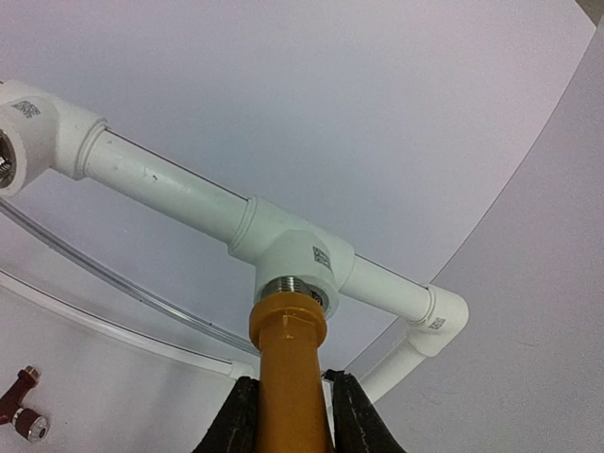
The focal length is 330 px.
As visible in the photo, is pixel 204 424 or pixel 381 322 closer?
pixel 204 424

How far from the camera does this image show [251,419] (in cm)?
7.0

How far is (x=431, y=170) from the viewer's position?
500 millimetres

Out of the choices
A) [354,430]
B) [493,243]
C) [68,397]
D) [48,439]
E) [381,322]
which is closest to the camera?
[354,430]

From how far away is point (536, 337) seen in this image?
1.104 ft

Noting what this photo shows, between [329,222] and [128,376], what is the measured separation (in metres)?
0.41

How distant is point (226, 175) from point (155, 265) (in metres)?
0.23

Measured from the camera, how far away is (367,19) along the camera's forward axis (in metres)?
0.41

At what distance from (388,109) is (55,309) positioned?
0.62m

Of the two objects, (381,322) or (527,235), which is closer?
(527,235)

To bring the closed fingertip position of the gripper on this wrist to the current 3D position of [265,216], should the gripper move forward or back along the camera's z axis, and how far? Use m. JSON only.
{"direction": "forward", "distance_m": 0.060}

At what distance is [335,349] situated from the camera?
65.7 cm

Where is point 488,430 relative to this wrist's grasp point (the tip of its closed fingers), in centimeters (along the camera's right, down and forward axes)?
(25.6, 22.1, 22.8)

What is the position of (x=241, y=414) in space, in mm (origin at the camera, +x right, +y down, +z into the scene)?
(-13, 46, 70)

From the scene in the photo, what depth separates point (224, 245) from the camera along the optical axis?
557 mm

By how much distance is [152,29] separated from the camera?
1.334 ft

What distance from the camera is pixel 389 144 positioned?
485 mm

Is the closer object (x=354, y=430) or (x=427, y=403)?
(x=354, y=430)

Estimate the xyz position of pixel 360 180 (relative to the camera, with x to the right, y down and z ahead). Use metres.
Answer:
(0.105, -0.074, 0.510)

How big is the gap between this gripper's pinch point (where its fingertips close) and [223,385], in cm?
48.0

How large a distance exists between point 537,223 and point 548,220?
0.070 feet

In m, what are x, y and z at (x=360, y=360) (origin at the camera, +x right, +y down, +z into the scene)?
(0.141, 0.286, 0.647)

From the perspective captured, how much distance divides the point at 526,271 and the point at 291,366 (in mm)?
476

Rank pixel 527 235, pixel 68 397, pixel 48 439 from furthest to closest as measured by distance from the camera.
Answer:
pixel 527 235 → pixel 68 397 → pixel 48 439

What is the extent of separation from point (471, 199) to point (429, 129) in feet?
0.50

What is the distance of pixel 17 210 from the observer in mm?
515

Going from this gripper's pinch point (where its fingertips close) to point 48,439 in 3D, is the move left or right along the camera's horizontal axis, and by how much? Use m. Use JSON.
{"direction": "left", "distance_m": 0.307}
